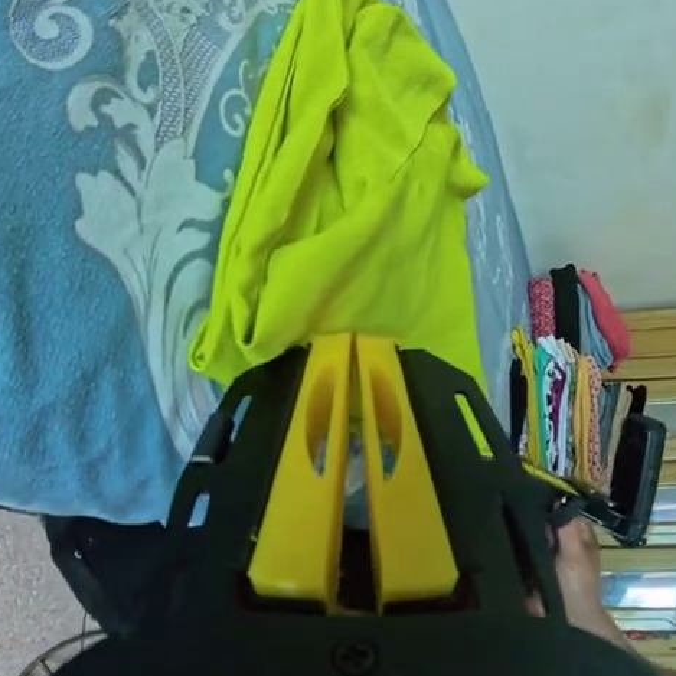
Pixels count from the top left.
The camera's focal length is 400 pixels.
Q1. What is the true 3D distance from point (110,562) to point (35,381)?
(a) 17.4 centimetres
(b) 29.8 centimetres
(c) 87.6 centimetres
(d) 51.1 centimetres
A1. (b)

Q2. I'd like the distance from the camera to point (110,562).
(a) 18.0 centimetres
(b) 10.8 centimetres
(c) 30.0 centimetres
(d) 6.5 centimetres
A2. (c)

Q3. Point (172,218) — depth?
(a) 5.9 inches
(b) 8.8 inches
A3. (a)

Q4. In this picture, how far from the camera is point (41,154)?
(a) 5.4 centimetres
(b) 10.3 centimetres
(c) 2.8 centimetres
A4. (b)

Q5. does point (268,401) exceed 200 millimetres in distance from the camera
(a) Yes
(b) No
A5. (b)

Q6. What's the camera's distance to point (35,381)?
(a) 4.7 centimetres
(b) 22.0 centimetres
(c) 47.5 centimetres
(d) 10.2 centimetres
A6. (d)

